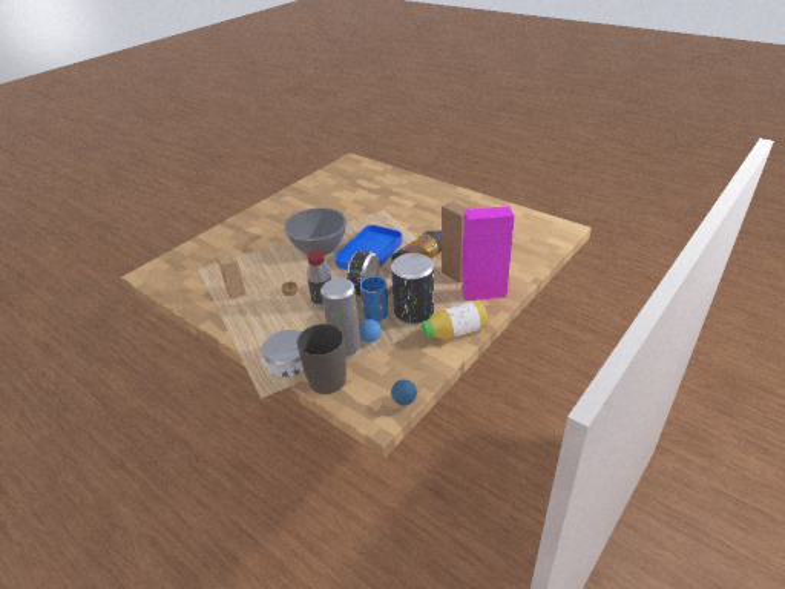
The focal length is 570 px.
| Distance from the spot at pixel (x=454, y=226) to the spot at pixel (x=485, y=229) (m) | 0.09 m |
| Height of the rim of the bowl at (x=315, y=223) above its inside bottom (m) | 0.06 m |
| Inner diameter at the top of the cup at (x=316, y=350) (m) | 0.07 m |
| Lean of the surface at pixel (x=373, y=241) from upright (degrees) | 89 degrees |
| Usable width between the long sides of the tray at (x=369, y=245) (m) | 0.09 m |
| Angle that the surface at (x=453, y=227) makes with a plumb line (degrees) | 0 degrees |
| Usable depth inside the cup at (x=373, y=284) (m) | 0.06 m |
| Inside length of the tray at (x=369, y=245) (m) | 0.15 m |
